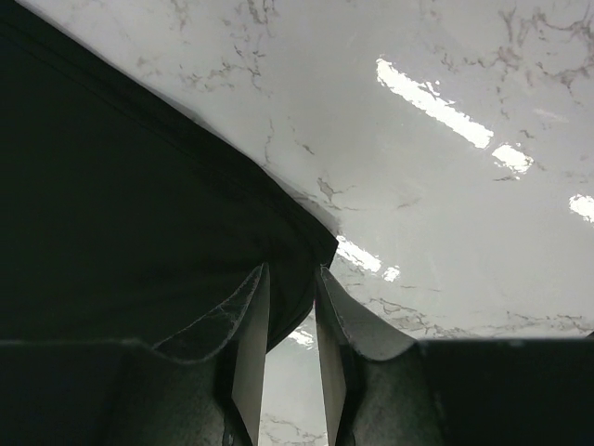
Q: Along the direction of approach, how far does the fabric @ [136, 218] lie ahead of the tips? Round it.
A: 5 cm
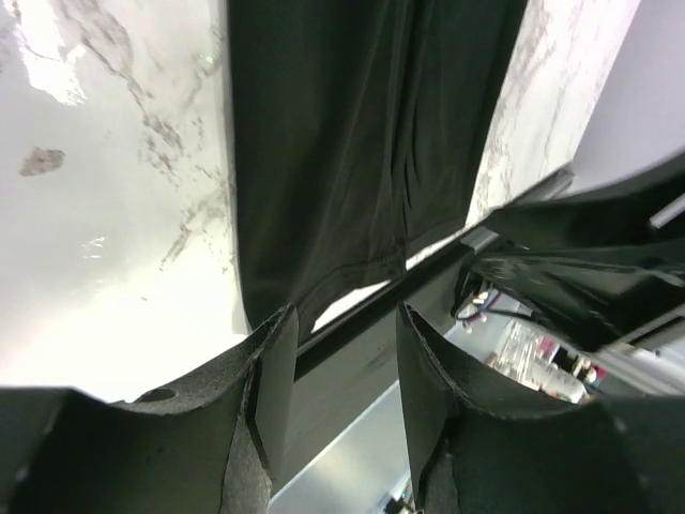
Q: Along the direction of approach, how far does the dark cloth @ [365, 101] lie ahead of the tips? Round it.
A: 10 cm
